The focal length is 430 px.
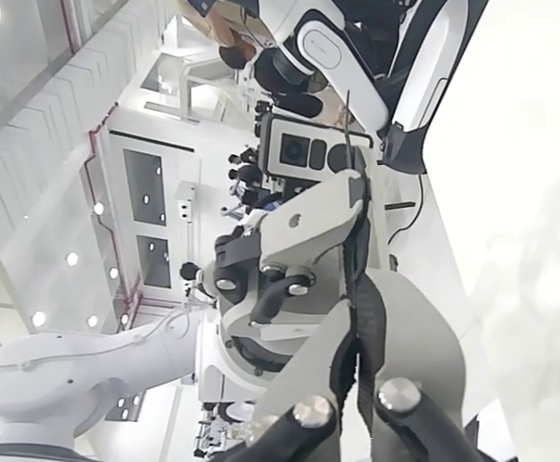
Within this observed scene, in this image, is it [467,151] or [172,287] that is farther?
[172,287]

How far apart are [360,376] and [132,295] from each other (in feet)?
22.863

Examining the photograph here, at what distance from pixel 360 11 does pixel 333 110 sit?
1.934 feet

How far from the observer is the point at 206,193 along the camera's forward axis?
6.100 m

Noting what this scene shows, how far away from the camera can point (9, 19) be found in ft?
16.049

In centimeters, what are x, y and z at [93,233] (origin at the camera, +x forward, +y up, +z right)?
(617.3, -11.2, -244.2)

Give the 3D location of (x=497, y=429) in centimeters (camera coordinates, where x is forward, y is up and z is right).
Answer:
(68.1, -39.5, 43.8)

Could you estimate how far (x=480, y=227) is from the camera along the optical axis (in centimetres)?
35.6

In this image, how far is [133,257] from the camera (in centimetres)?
650.5

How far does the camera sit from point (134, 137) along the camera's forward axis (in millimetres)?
6010

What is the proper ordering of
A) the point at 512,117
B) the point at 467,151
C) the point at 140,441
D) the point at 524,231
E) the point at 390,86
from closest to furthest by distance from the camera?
the point at 524,231 < the point at 512,117 < the point at 467,151 < the point at 390,86 < the point at 140,441

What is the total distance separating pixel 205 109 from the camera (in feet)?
19.771

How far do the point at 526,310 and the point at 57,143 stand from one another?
18.171ft

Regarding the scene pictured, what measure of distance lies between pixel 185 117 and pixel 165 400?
12.371ft

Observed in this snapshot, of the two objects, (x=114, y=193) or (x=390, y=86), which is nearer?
(x=390, y=86)

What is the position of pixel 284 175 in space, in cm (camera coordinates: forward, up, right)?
(25.1, 3.0, 0.7)

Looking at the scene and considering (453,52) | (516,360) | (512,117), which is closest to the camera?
(516,360)

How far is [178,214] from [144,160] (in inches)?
31.52

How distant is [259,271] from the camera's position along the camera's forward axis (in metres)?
0.175

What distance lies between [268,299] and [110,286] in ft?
22.625

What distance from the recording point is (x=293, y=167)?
0.251 metres

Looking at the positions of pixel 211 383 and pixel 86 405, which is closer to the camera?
pixel 211 383

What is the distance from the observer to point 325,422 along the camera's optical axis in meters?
0.078
